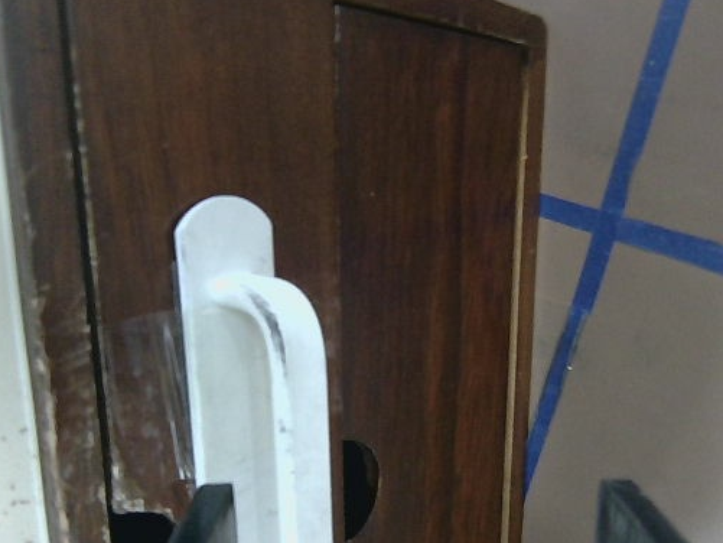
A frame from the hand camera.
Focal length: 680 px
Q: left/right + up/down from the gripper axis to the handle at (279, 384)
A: 3.3 centimetres left, then 2.6 centimetres up
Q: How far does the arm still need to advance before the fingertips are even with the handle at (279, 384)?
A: Around 0.8 centimetres
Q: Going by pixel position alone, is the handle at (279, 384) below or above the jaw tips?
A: Above
